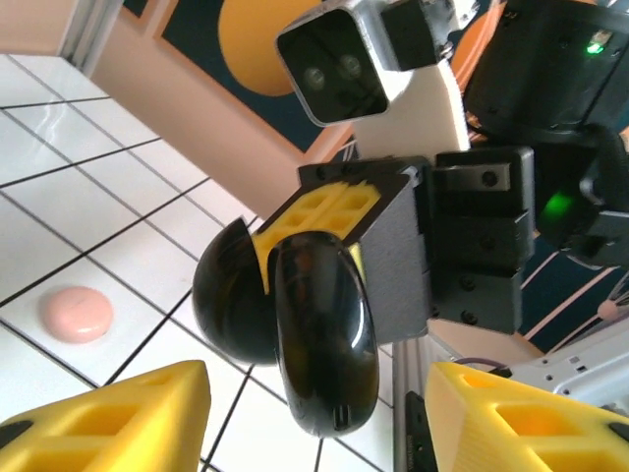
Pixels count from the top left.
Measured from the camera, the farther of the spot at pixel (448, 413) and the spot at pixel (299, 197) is the spot at pixel (299, 197).
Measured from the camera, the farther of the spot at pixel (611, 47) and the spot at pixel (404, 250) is the spot at pixel (611, 47).
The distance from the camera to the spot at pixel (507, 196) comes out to 141mm.
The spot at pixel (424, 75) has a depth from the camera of 148mm.
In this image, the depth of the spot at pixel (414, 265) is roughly 134mm.
